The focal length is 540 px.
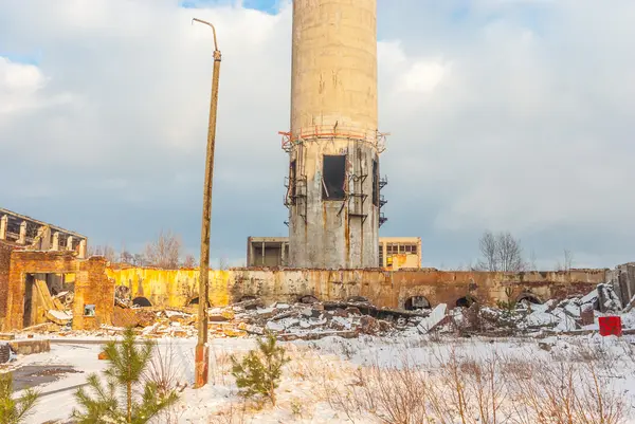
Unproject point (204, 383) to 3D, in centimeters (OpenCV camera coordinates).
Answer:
(-207, 315, 992)

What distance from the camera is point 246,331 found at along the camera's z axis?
21.1 metres

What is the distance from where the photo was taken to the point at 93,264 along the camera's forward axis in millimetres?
22984

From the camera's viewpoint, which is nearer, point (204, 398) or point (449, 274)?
point (204, 398)

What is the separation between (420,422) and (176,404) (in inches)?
155

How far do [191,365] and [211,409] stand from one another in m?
4.08

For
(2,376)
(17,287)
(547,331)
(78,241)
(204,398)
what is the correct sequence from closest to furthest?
(2,376) → (204,398) → (547,331) → (17,287) → (78,241)

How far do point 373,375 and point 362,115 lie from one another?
91.5 feet

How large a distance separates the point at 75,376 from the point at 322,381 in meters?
5.58

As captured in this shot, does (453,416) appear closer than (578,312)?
Yes

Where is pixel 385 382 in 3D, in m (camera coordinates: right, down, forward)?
(1.22, 3.05, 9.66)

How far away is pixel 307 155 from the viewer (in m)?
35.9

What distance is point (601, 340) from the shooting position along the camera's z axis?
1418 cm

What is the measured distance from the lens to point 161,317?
23625mm

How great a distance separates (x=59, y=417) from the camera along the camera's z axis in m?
8.20

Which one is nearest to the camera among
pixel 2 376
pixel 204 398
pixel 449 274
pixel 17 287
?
pixel 2 376

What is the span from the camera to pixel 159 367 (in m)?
11.6

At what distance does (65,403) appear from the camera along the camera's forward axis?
9.10 metres

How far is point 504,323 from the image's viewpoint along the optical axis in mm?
20094

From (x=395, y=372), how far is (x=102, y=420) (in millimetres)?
5854

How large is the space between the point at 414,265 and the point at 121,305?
4237cm

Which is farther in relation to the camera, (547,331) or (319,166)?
(319,166)

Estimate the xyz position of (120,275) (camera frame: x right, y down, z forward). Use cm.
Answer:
(-1021, 329, 2794)
